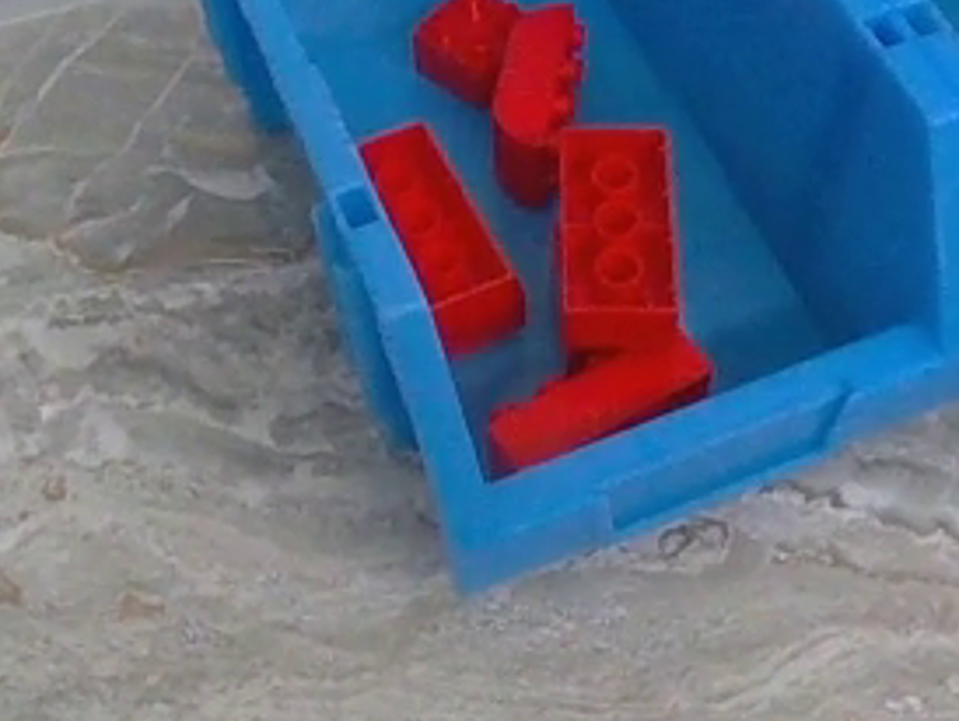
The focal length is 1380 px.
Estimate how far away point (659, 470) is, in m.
0.355
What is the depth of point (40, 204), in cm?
46.3
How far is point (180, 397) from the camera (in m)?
0.425
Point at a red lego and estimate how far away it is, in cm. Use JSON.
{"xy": [474, 292], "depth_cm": 38.6}
